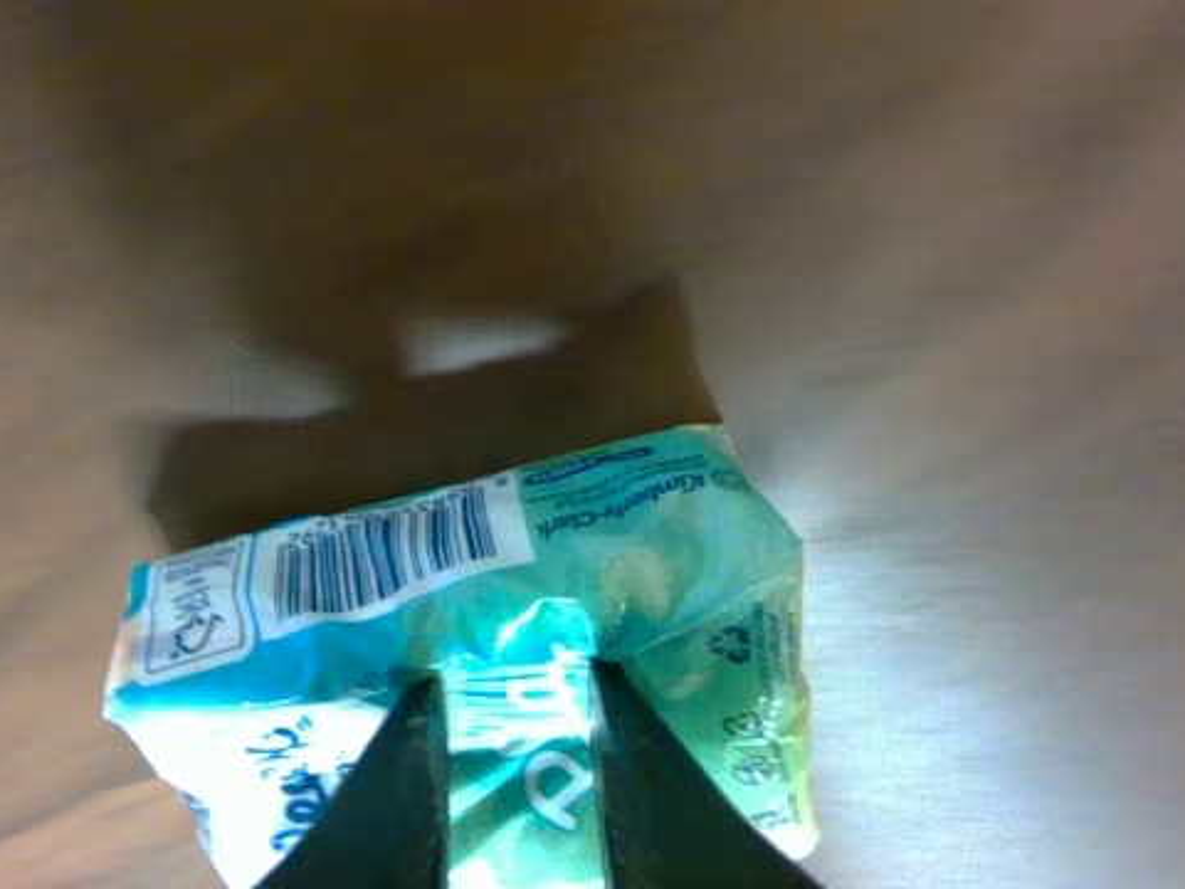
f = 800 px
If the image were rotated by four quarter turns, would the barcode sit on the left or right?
Left.
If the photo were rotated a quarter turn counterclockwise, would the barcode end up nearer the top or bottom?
Bottom.
